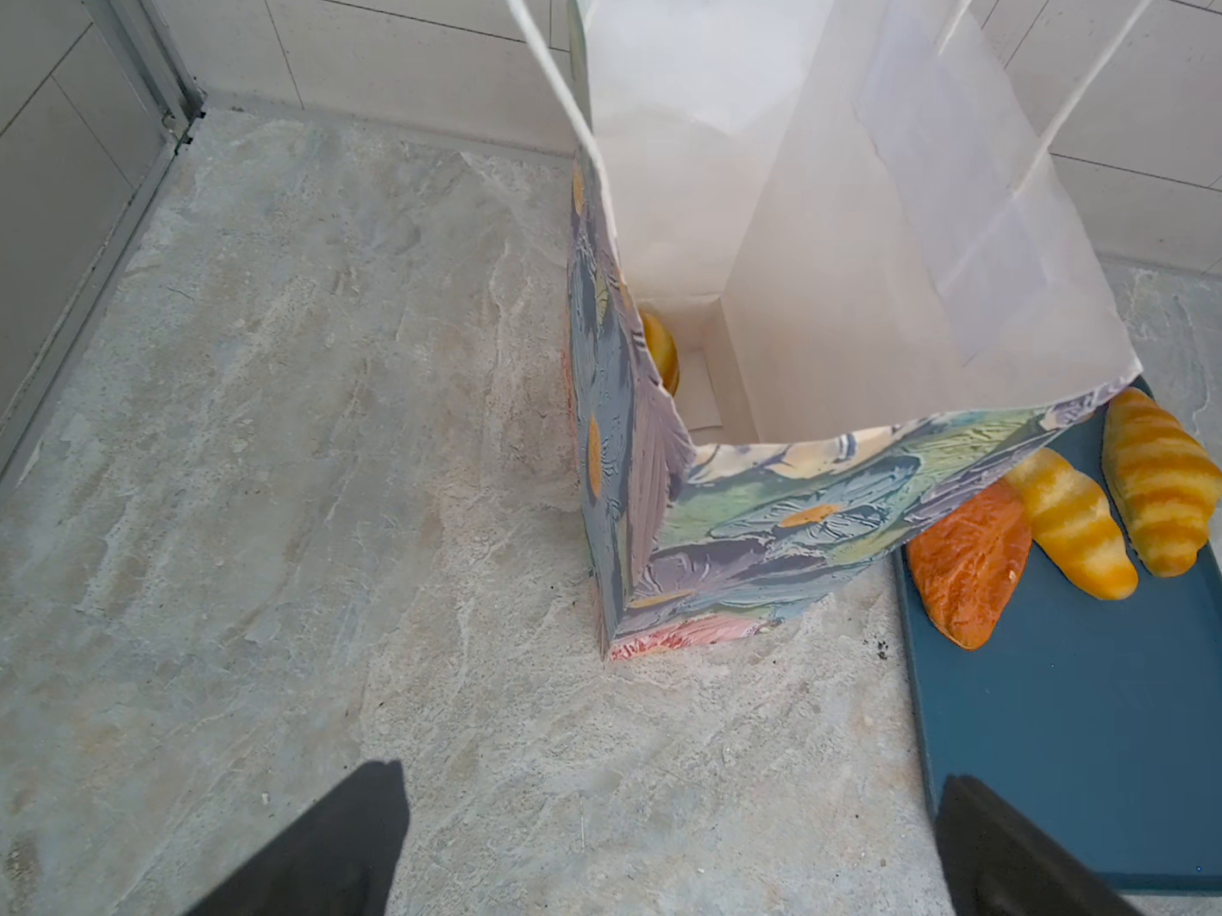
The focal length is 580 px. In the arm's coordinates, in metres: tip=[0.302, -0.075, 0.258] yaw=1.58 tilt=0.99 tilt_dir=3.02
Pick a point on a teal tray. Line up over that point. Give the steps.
Teal tray: at (1107, 712)
Going straight down, the gripper lands at: (573, 803)
Error right in the picture ~ 0.355 m
Error up in the picture ~ 0.048 m
Picture right, in the arm's axes = (cos(yaw), sin(yaw)) = (cos(1.58), sin(1.58)) = (-0.009, 1.000)
Picture up, in the arm's axes = (-sin(yaw), cos(yaw)) = (-1.000, -0.009)
Move = error right * picture right + error up * picture up = 0.355 * (-0.009, 1.000) + 0.048 * (-1.000, -0.009) = (-0.051, 0.355) m
Goal = tip + move = (0.302, -0.075) + (-0.051, 0.355) = (0.251, 0.280) m
Distance to move = sqrt((-0.051)**2 + 0.355**2) = 0.359 m
Already lined up (within 0.02 m)? 0.359 >= 0.02, so no
